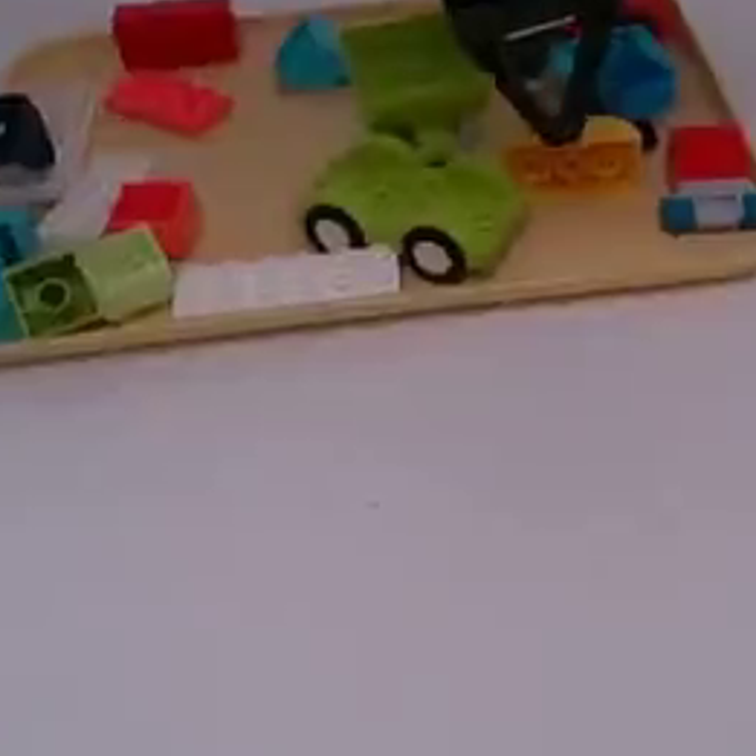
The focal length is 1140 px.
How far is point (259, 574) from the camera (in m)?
0.393
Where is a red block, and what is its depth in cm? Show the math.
Pixel: (169, 33)
Opposite edges: (117, 40), (235, 26)
Apparent size = √((235 − 117)² + (40 − 26)²) = 119 px
Actual size ≈ 6.5 cm
Distance from the camera = focal length × actual size / apparent size = 1140 × 6.5 / 119 = 62.3 cm
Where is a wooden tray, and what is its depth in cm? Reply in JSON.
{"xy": [583, 247], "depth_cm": 50.7}
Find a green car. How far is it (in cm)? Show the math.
Pixel: (453, 212)
Opposite edges: (317, 182), (512, 237)
Apparent size = √((512 − 317)² + (237 − 182)²) = 203 px
Actual size ≈ 9.1 cm
Distance from the camera = focal length × actual size / apparent size = 1140 × 9.1 / 203 = 51.1 cm
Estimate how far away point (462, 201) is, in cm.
49.5
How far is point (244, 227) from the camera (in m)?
0.528
